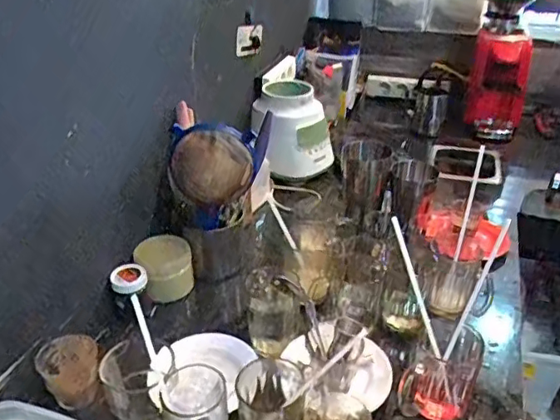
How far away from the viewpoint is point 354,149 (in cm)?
101.3

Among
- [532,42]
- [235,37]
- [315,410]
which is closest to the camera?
[315,410]

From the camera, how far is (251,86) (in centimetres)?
122.3

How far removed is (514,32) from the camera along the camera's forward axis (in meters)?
1.330

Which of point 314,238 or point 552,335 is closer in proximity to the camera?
point 314,238

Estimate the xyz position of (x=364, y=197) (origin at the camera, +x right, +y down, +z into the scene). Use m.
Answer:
(0.155, -0.023, 1.014)

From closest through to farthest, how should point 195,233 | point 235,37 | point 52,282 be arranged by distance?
point 52,282 → point 195,233 → point 235,37

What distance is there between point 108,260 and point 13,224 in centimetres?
15.7

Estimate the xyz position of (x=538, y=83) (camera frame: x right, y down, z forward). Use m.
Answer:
(0.706, -0.345, 1.513)

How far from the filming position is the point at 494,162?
4.351 feet

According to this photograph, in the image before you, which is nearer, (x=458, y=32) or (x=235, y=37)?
(x=235, y=37)

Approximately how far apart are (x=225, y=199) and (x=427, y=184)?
0.364 m

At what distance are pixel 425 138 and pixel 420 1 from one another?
13.94 inches

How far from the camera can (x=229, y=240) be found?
0.923 meters

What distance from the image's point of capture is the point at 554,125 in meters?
1.338

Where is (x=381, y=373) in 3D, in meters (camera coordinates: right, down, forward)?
(0.135, 0.218, 0.738)

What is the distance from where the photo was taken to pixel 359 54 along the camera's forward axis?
1556 millimetres

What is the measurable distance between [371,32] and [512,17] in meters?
0.404

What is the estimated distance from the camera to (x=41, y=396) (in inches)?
27.18

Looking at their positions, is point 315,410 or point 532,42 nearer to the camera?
point 315,410

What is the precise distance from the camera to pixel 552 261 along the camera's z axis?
5.005 feet

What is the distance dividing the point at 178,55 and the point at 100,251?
0.396m

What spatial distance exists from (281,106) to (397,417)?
68.2 cm
